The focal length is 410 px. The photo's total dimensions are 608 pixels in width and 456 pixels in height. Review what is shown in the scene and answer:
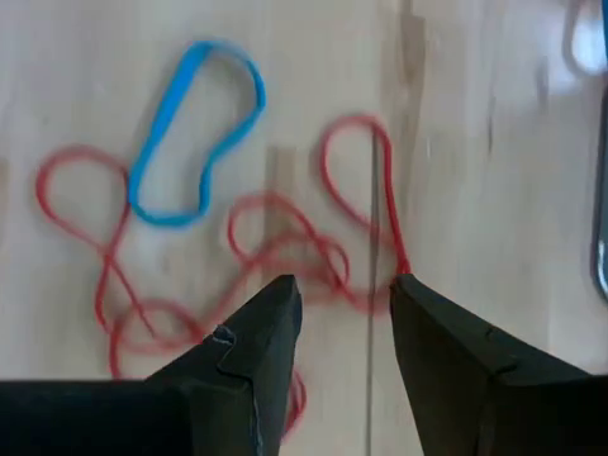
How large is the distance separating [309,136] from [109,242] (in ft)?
0.275

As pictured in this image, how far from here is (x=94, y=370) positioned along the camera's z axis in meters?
0.143

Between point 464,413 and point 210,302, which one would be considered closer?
point 464,413

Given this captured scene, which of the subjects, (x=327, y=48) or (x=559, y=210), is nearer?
(x=327, y=48)

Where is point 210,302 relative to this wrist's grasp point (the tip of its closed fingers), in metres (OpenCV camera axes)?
(-0.047, 0.010, 0.043)

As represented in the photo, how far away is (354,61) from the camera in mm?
169

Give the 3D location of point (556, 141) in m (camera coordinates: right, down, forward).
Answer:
(0.119, -0.041, 0.190)

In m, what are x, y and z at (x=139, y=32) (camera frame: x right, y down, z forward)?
(-0.060, -0.072, 0.151)

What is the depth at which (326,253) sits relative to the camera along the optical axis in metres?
0.163

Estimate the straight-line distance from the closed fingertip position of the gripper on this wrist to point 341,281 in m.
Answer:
0.054

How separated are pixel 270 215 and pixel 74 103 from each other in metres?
0.080

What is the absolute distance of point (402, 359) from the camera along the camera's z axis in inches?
3.75

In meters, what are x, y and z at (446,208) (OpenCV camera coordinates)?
(0.061, -0.008, 0.175)

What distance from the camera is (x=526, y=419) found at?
5.3 cm

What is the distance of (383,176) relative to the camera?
170mm

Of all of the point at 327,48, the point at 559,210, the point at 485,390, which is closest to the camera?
the point at 485,390

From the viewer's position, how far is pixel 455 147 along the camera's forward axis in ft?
0.583

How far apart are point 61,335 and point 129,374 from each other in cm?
2.6

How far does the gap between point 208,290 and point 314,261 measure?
0.136ft

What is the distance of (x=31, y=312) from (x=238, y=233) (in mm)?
74

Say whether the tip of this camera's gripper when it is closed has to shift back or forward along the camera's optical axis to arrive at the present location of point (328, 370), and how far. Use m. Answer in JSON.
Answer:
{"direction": "forward", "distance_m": 0.052}

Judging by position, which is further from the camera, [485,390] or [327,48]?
[327,48]

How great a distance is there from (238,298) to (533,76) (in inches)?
6.58

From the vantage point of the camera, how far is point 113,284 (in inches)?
5.72

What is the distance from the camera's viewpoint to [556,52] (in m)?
0.192

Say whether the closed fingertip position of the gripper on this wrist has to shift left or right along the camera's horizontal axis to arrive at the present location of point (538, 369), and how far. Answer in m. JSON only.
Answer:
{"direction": "right", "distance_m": 0.022}

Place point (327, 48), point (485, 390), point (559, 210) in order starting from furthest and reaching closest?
point (559, 210)
point (327, 48)
point (485, 390)
